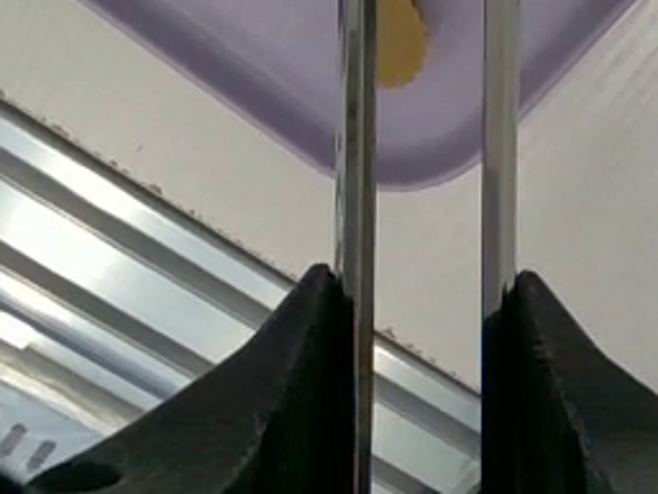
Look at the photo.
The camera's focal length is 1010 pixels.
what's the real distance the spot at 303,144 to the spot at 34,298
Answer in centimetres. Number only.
10.9
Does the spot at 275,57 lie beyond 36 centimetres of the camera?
no
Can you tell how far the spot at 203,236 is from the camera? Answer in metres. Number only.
0.310
